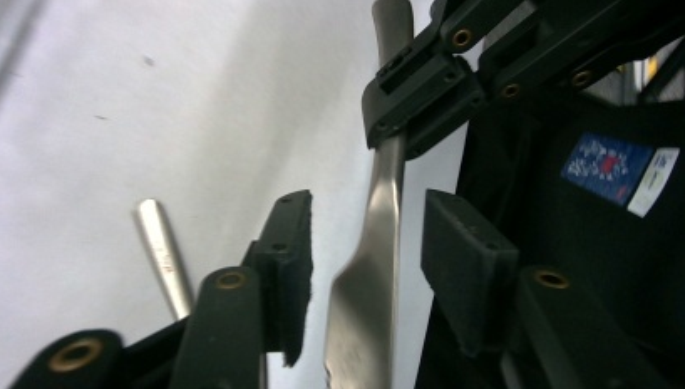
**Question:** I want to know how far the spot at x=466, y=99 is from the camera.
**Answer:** Approx. 118 mm

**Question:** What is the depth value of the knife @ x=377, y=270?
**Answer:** Approx. 111 mm

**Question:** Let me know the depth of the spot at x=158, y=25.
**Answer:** Approx. 196 mm

